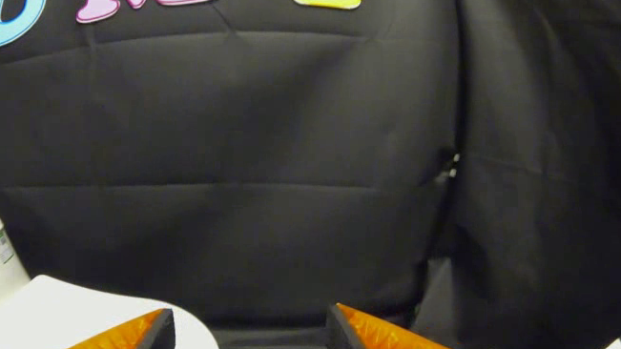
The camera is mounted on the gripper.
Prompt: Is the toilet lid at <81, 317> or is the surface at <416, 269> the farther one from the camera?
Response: The surface at <416, 269> is more distant.

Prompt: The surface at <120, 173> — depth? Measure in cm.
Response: I'd say 60.3 centimetres.

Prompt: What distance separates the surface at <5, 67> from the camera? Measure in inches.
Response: Roughly 18.4 inches.

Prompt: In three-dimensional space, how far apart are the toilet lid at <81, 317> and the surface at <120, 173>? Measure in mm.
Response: Somewhere around 380 millimetres.

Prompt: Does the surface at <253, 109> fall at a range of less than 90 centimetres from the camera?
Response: Yes.

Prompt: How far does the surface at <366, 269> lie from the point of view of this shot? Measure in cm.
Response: Roughly 77.3 centimetres from the viewpoint.

